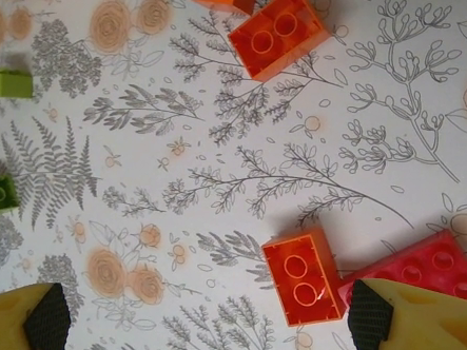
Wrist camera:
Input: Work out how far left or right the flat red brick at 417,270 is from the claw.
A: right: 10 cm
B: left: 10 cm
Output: A
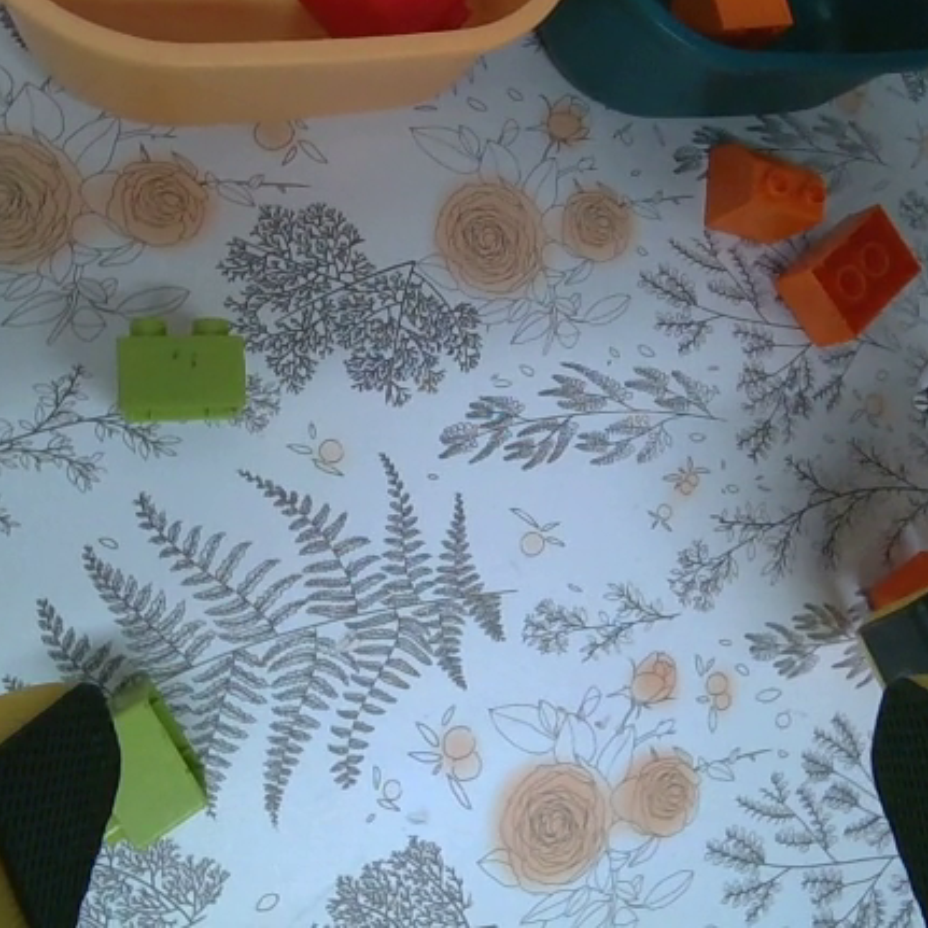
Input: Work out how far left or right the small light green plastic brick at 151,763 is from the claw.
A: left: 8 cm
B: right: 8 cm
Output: A
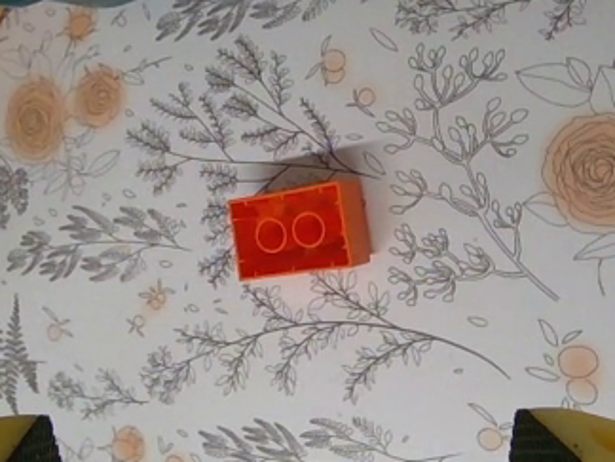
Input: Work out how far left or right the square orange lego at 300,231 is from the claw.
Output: right: 1 cm
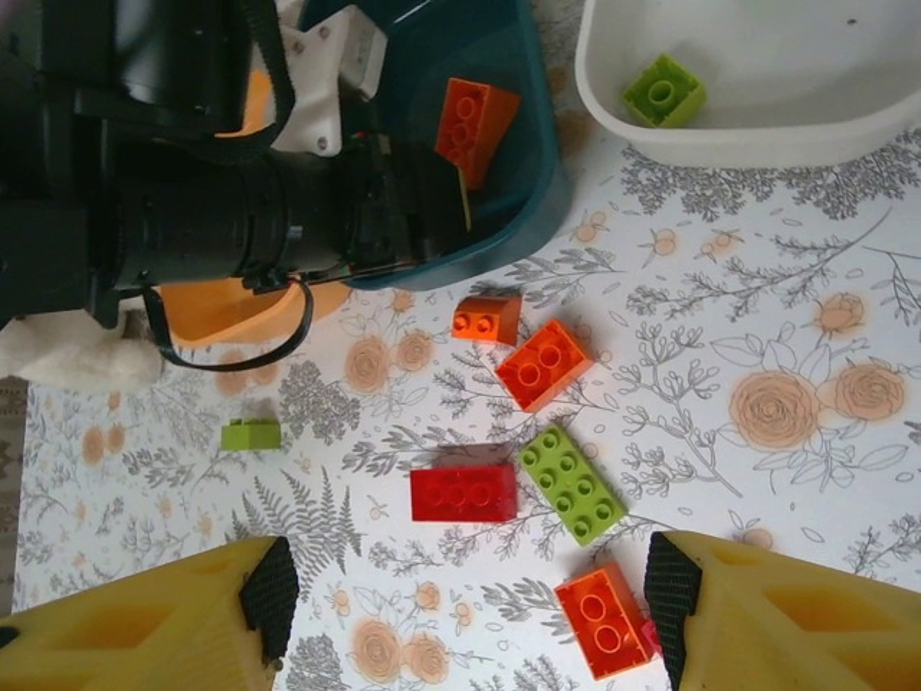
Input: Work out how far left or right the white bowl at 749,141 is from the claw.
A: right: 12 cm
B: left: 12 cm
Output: A
